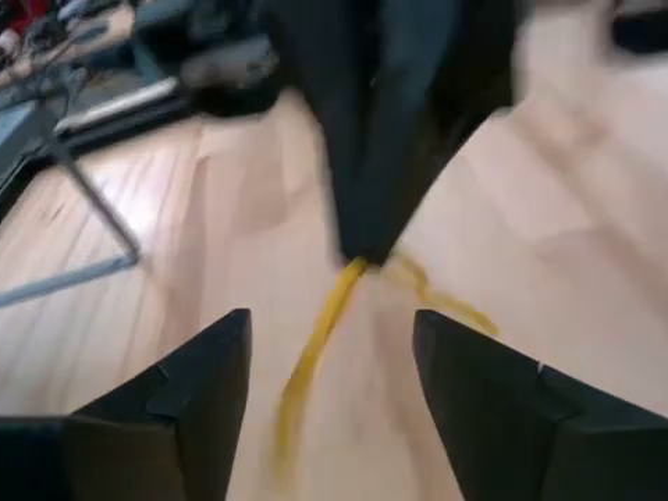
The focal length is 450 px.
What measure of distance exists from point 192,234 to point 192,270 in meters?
0.046

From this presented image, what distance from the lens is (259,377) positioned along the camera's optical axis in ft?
0.803

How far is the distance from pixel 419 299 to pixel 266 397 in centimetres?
10.0

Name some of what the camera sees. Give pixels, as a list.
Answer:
- band (319,341)

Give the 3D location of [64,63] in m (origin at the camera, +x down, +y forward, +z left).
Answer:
(-0.698, 1.589, 1.002)

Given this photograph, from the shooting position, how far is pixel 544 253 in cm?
26.0

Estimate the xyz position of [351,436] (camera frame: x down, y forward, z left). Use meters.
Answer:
(0.086, 0.209, -0.008)

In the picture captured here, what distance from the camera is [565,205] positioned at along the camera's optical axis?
284 millimetres

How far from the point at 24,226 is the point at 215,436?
0.502 m

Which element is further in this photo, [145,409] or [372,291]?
[372,291]

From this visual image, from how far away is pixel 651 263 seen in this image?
239 mm

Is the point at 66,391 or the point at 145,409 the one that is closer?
the point at 145,409

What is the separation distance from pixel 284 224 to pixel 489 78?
0.226 m

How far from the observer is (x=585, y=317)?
0.226 meters

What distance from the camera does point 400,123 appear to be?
4.42 inches

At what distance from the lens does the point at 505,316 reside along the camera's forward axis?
0.776ft

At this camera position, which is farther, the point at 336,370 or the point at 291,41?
the point at 336,370

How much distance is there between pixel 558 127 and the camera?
0.344 m
